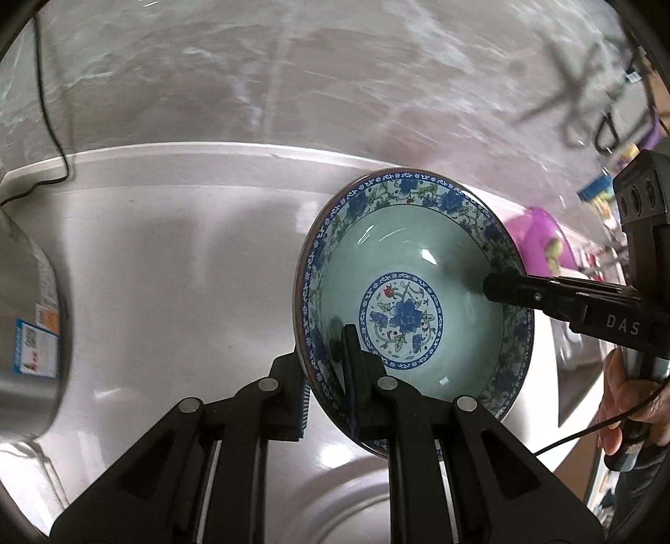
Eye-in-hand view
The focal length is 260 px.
<question>Say the depth of point (537, 193). In cm, please. Return JSON.</question>
<answer>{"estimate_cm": 31.3}</answer>
<question>From the camera, how far is point (138, 290)? In cm, please. Return JSON.</question>
<answer>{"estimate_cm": 21.8}</answer>
<question>What's the camera depth reading for point (308, 273)? In cm, please. Return JSON.</question>
<answer>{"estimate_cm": 10.0}</answer>
<question>Can you estimate how far point (355, 170) is from point (371, 193)? In cm, please. Return JSON.</question>
<answer>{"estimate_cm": 17.1}</answer>
<question>How far is point (355, 170) from where the picture was taken? In cm, please. Return JSON.</question>
<answer>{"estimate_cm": 28.2}</answer>
